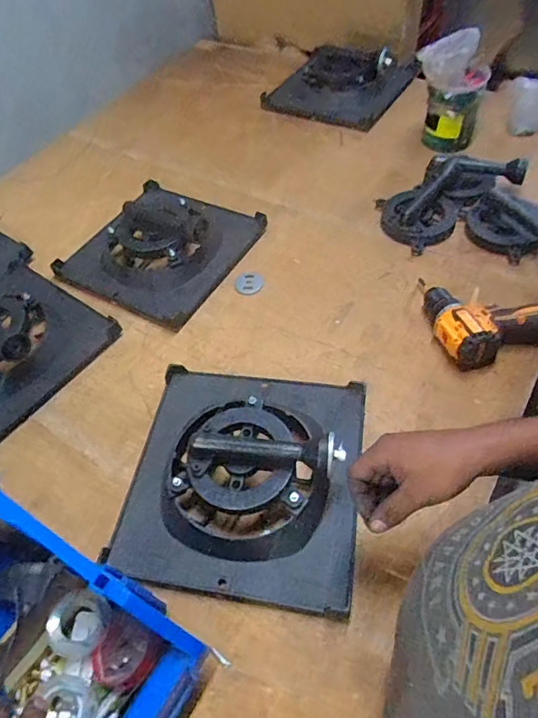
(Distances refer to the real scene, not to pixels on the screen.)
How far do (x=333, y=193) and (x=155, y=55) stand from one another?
0.928 meters

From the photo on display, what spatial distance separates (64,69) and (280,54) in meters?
0.666

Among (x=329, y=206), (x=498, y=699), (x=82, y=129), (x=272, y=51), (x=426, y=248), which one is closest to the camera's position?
(x=498, y=699)

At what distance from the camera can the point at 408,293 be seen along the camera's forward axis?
2.705 ft

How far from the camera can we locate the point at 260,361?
762 millimetres

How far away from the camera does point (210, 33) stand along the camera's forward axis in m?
1.593

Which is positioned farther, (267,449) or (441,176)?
(441,176)

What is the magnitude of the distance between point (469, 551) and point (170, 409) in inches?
18.52

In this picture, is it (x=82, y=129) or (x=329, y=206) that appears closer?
(x=329, y=206)

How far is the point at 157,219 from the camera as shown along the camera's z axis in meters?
0.874

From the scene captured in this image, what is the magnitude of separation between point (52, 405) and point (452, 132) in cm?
100.3

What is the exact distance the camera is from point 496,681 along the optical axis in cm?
24.1

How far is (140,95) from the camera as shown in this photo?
1.310 m

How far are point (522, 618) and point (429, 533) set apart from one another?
0.358 metres

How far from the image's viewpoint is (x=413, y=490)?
0.427m

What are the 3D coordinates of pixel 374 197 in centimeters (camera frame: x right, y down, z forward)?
(22.4, -34.4, 102.5)

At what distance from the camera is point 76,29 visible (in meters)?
1.266

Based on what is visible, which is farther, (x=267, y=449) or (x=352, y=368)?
(x=352, y=368)

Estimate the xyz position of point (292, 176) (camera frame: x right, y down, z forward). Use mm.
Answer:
(51, -403, 1062)

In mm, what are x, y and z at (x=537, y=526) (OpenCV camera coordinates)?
(161, 100, 289)

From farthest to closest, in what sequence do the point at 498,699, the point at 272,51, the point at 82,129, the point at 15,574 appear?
the point at 272,51 > the point at 82,129 > the point at 15,574 > the point at 498,699

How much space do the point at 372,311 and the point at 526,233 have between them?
315 millimetres

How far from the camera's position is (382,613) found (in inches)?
21.26
